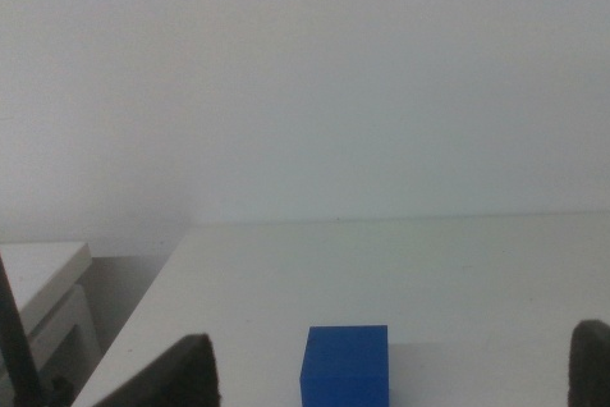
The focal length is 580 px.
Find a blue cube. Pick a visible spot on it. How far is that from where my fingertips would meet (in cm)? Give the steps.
Where the fingertips would meet: pixel (398, 371), depth ≈ 11.9 cm
Blue cube: pixel (344, 374), depth ≈ 31.9 cm
Ahead = object depth − fingertip depth = 31.9 − 11.9 = 20.0 cm
Right of the fingertips ≈ -2.3 cm
Down from the fingertips ≈ 5.3 cm
Distance = √(ahead² + right² + down²) = √(20.0² + (-2.3)² + 5.3²) = 20.8 cm
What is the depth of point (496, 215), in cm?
65.2
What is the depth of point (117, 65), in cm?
57.3
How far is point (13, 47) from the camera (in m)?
0.563
